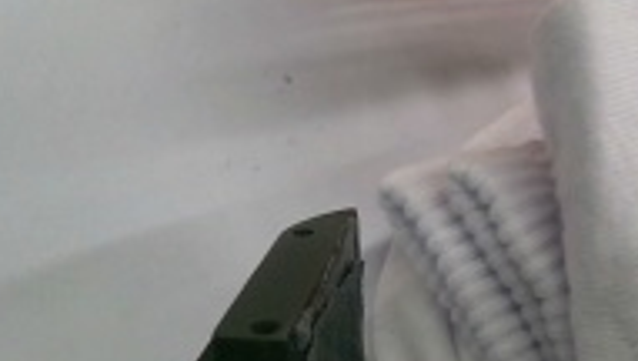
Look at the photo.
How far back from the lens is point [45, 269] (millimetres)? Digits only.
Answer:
121
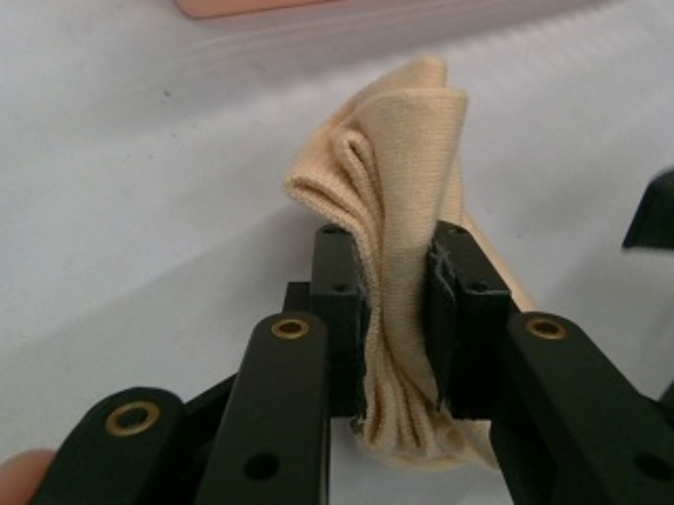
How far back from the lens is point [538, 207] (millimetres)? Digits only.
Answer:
167
